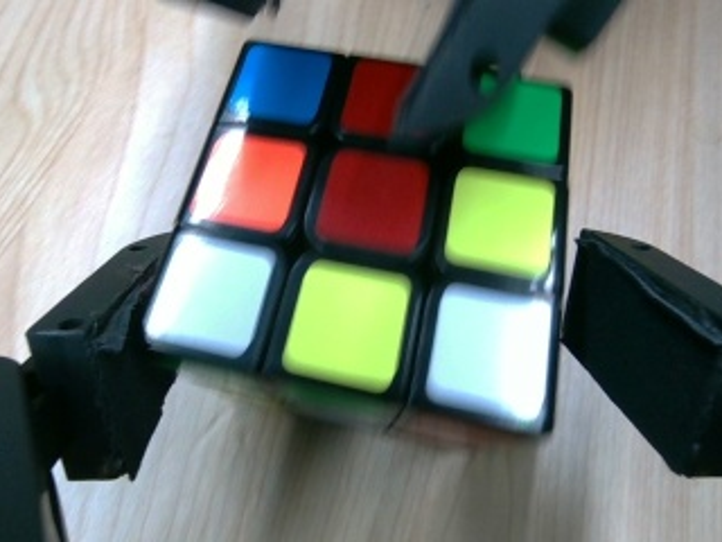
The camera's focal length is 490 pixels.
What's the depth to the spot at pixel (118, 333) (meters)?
0.058 metres
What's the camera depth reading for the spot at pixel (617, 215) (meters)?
0.135 metres
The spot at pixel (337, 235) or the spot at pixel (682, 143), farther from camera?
the spot at pixel (682, 143)
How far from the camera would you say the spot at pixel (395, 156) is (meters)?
0.068 metres
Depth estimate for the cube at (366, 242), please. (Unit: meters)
0.063 metres
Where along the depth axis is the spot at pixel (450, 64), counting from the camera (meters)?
0.051 metres
